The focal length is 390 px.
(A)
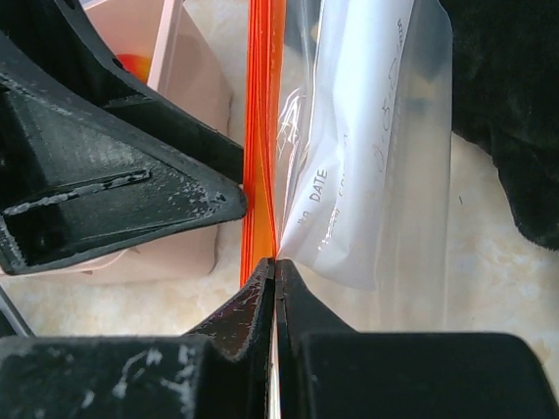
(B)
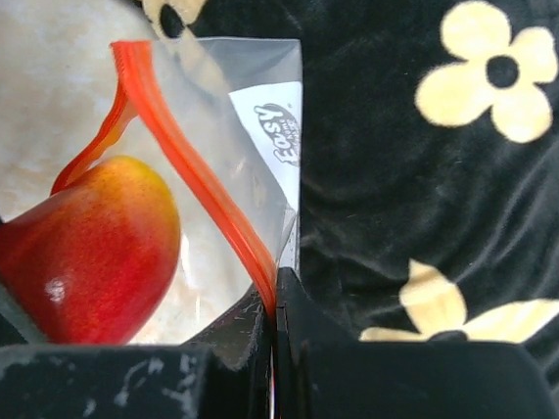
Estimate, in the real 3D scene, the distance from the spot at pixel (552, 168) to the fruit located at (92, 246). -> 283 mm
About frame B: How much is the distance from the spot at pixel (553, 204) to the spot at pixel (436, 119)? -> 104 mm
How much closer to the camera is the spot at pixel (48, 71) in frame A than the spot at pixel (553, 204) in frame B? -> 100 mm
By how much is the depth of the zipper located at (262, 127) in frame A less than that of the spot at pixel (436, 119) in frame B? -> 111 mm
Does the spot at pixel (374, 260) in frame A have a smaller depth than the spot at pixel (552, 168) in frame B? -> yes
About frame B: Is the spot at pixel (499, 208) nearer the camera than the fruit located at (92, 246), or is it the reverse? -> the fruit located at (92, 246)
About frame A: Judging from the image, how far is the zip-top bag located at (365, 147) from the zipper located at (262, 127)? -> 39 mm
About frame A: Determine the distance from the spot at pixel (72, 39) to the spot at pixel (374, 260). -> 152 mm
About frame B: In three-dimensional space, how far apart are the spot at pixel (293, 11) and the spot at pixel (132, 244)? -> 200 mm
